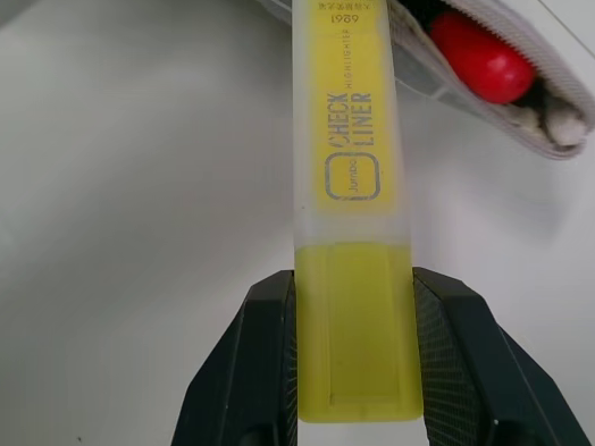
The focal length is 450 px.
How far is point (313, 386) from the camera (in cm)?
8.4
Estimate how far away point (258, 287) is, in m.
0.083
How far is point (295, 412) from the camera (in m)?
0.076
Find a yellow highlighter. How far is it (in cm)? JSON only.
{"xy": [358, 370], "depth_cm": 8.5}
